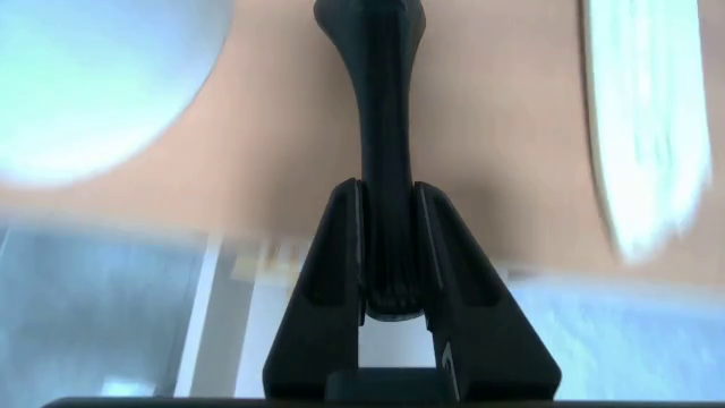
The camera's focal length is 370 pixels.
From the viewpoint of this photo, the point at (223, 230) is 6.9 inches away.
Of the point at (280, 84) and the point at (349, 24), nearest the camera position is the point at (349, 24).
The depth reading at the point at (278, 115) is 7.4 inches.
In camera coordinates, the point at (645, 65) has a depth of 6.9 inches.
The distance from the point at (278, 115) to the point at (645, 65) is 7.0 inches.
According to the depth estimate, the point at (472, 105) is 7.3 inches from the camera.
